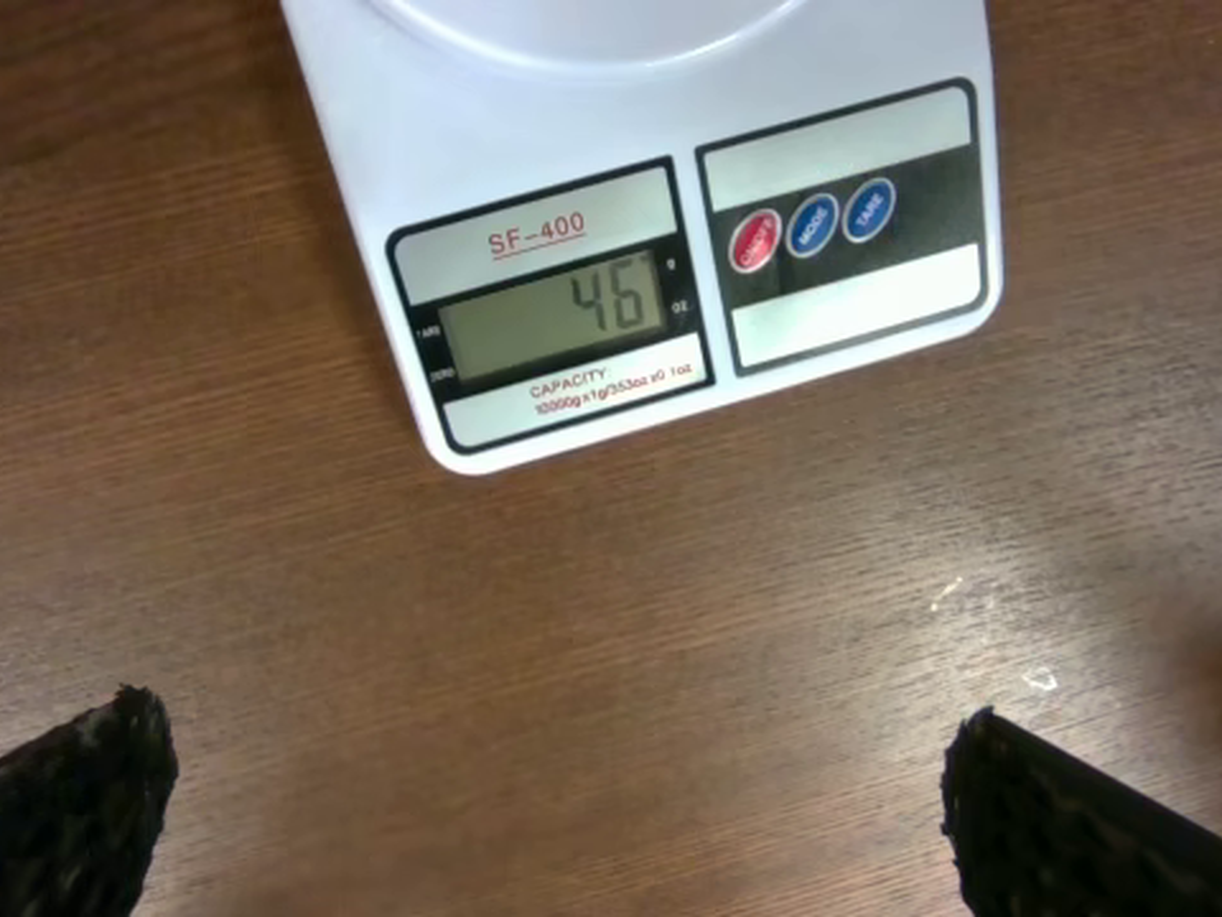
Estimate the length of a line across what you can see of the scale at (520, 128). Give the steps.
Real span ≈ 15.6 cm
Edge pixels: (357, 238), (1001, 238)
Span in the image = 1001 - 357 = 644 px
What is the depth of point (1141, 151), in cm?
22.1
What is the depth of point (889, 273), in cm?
20.4
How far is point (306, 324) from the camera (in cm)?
20.9
